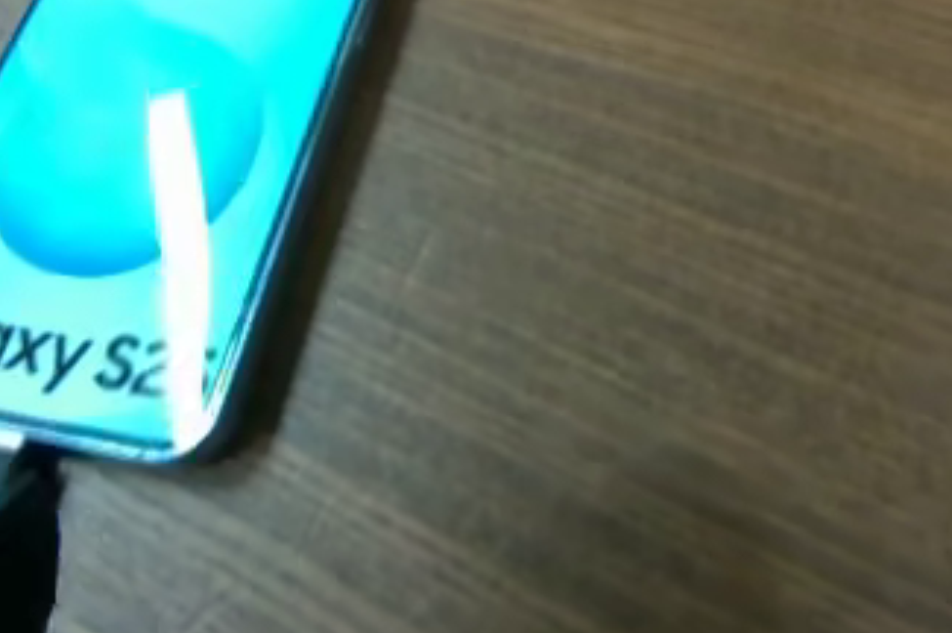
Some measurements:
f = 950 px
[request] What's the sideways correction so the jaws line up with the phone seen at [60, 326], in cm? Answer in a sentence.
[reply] Seen from the wrist camera, the phone is offset from the fingertips by 7.2cm to the left.
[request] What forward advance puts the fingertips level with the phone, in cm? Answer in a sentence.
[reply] The phone lies ahead of the gripper tips, along the gripper axis, by 5.4cm.
